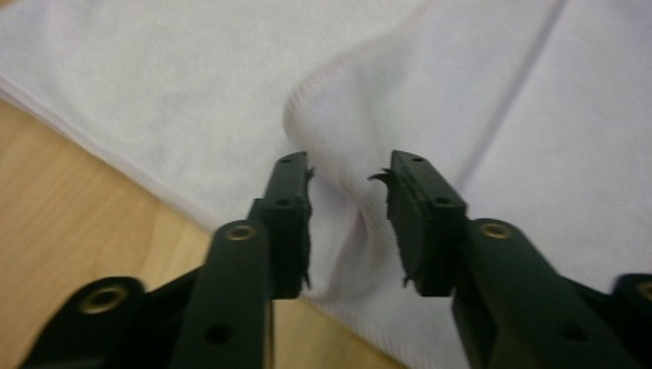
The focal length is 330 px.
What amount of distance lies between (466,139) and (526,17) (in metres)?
0.088

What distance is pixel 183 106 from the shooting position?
18.1cm

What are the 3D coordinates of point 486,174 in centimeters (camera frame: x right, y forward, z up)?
(7.1, 14.8, 0.5)

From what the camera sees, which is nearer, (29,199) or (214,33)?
(29,199)

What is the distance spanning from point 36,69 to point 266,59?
14.2cm

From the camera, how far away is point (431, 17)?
0.188 m

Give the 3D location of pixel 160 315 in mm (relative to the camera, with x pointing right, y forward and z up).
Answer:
(-31, 62, -25)

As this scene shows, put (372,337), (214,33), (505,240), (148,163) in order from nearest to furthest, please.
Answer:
(505,240) < (372,337) < (148,163) < (214,33)

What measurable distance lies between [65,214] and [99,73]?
89 mm

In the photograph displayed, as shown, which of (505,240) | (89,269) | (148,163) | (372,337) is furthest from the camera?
(148,163)

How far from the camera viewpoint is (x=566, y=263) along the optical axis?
12.6 cm

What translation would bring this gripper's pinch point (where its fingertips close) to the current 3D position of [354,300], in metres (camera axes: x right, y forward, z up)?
(0.000, 0.008, -0.040)

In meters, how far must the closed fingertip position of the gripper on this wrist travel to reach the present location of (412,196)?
0.029

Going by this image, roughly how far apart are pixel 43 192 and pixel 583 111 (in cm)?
27.2

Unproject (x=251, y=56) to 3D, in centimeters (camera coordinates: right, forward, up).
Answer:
(-4.3, 19.3, 7.5)

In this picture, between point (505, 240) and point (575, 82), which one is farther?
point (575, 82)

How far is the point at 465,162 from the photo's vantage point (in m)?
0.151

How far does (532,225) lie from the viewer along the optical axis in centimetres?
13.4

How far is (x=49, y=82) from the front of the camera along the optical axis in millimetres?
197

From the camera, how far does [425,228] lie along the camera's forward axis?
0.077 metres

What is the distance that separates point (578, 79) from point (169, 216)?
0.211 metres

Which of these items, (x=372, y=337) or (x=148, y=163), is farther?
(x=148, y=163)

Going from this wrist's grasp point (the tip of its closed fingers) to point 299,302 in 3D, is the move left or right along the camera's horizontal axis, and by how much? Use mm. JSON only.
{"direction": "left", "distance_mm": 21}

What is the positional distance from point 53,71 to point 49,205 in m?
0.089

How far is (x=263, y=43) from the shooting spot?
196 millimetres

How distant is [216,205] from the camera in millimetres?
155

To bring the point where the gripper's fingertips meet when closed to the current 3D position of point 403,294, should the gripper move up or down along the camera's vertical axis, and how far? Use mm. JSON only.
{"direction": "down", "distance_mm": 37}
